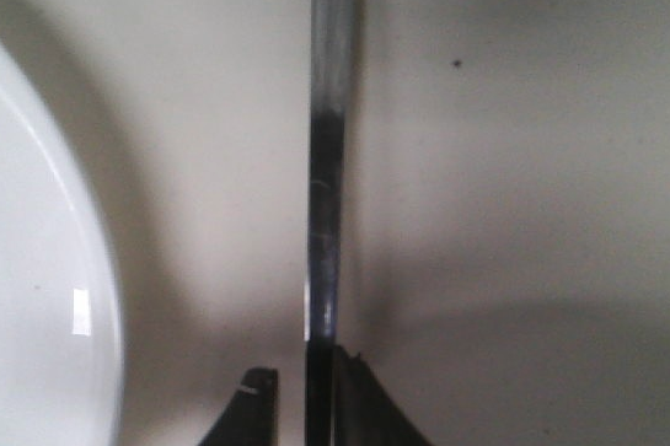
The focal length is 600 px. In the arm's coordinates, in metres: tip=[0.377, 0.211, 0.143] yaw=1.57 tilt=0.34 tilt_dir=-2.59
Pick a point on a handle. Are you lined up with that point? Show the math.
Handle: pixel (326, 187)
Going straight down, the gripper lands at: (326, 385)
Error right in the picture ≈ 0.001 m
Error up in the picture ≈ 0.043 m
Picture right, in the arm's axes = (cos(yaw), sin(yaw)) = (cos(1.57), sin(1.57)) = (0.001, 1.000)
Picture up, in the arm's axes = (-sin(yaw), cos(yaw)) = (-1.000, 0.001)
Move = error right × picture right + error up × picture up = 0.001 × (0.001, 1.000) + 0.043 × (-1.000, 0.001) = (-0.043, 0.001) m
Target = tip + move = (0.377, 0.211) + (-0.043, 0.001) = (0.334, 0.212) m
Distance to move = √((-0.043)² + 0.001²) = 0.043 m
Lined up (within 0.02 m)? 0.043 ≥ 0.02, so no
